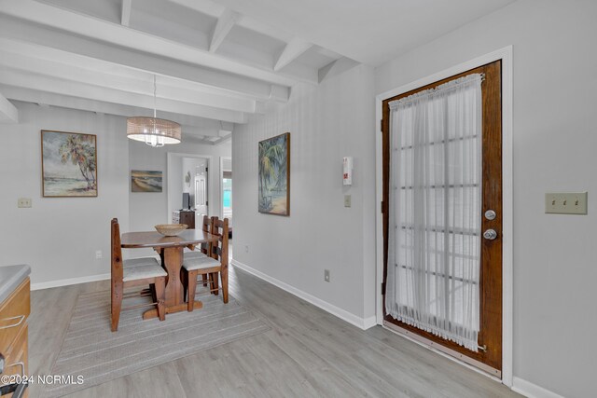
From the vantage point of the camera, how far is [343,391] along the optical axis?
180cm

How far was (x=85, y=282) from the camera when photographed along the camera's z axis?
3957 mm

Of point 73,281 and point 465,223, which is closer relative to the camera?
point 465,223

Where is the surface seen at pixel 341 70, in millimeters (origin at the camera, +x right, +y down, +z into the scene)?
(421, -1251, 2834)

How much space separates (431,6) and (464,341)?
7.33ft

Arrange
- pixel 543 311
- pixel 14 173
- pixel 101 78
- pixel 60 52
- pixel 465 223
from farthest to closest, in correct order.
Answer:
pixel 14 173
pixel 101 78
pixel 60 52
pixel 465 223
pixel 543 311

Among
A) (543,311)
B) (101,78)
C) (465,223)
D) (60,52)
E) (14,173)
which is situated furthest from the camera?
(14,173)

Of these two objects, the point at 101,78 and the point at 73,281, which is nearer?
the point at 101,78

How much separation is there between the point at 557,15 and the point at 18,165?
5.34 meters

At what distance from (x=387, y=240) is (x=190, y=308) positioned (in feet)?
6.76

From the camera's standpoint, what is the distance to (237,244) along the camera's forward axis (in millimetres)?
4820

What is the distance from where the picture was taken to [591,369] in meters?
1.53

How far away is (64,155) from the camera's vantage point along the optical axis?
3.85m

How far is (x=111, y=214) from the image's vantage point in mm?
4188

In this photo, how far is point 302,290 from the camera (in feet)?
11.0

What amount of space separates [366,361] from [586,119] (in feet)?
6.51

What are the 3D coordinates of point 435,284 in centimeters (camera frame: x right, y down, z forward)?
(103, 65, 220)

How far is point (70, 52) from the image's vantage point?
2334mm

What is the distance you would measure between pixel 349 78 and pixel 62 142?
3.76 m

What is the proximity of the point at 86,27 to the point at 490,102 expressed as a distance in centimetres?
296

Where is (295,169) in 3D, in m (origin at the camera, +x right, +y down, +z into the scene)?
(-0.04, -0.36, 3.50)

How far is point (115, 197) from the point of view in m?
4.20

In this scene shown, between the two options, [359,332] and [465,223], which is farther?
[359,332]
